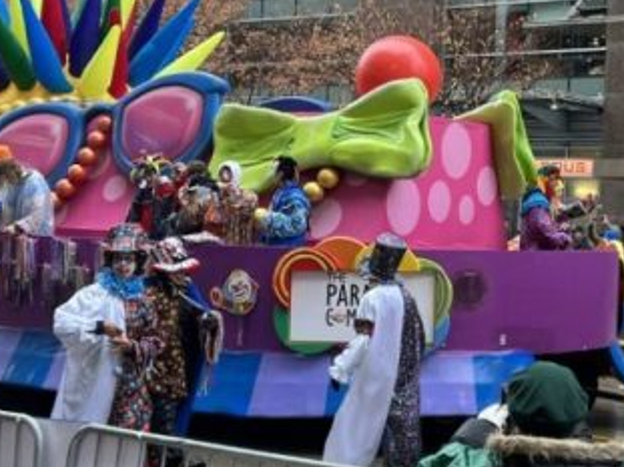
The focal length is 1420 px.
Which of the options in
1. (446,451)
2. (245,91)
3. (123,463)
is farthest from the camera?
(245,91)

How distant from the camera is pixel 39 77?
533 inches

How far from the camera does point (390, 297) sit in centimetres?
882

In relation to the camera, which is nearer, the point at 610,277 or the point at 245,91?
the point at 610,277

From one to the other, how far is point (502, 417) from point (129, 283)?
5.54 m

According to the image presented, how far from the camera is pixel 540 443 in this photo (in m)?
2.91

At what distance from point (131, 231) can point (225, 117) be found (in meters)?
2.97

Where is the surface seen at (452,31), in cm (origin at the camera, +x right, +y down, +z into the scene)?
(333, -483, 3367)

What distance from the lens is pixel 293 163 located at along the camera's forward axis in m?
10.8

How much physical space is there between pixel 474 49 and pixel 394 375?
2531 cm

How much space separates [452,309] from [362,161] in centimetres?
131

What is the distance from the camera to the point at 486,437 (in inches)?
129

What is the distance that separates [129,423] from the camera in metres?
8.37

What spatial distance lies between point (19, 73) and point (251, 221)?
4033 mm

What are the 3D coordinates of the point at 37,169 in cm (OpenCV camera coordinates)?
(-236, -56, 1281)

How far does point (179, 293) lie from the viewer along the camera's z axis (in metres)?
8.90

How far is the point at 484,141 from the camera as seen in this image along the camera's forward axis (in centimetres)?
1188

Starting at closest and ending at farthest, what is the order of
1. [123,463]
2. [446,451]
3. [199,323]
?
[446,451]
[123,463]
[199,323]

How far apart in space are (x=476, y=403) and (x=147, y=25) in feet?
20.8

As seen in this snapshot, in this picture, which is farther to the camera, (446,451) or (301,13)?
(301,13)

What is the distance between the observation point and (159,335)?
8.63 metres

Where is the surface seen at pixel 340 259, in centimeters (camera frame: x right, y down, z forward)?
(20, 19, 1021)

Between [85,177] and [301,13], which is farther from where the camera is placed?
[301,13]
